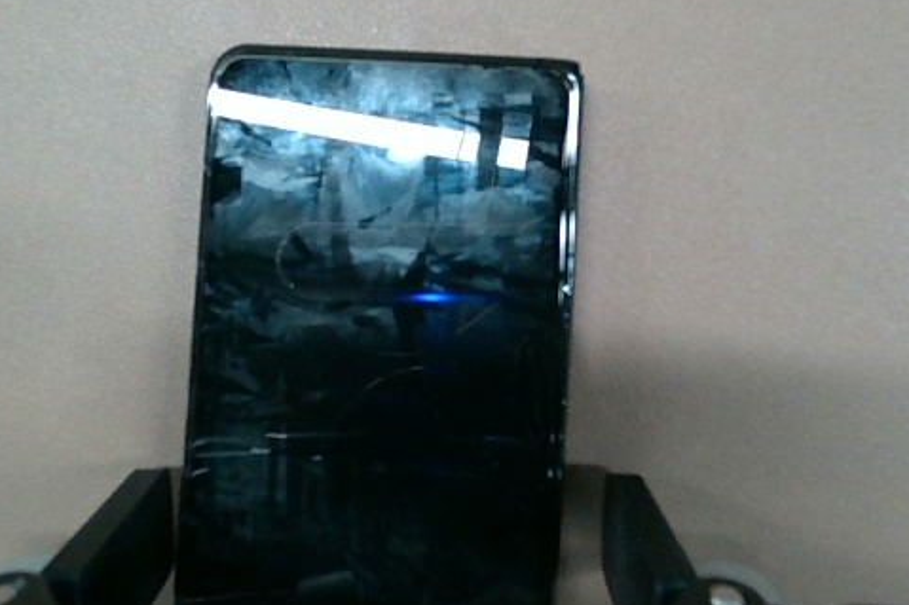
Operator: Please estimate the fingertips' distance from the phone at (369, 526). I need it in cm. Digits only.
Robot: 2.7
